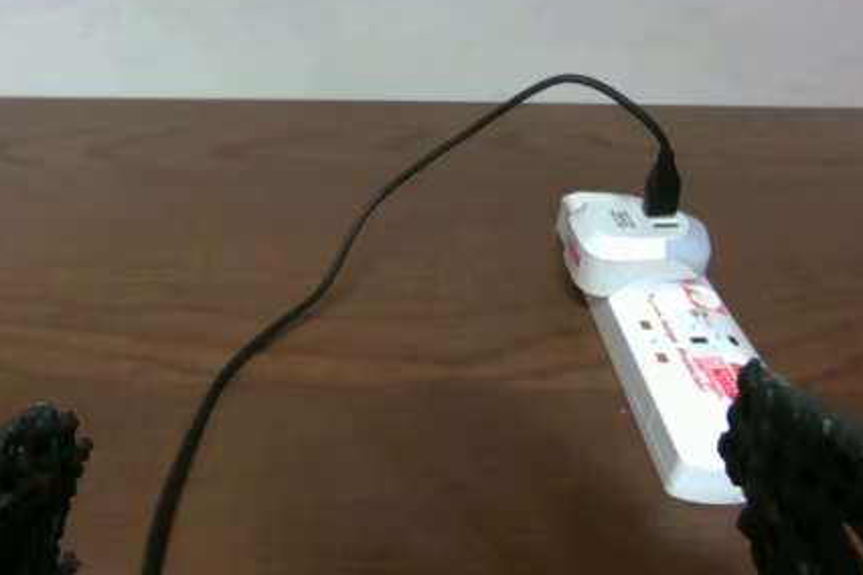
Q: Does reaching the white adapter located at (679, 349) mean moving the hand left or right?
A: right
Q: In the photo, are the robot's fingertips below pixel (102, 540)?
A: no
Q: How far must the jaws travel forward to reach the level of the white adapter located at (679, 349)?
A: 18 cm
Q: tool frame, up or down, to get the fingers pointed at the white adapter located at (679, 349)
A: down
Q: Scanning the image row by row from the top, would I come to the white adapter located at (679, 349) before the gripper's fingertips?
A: yes
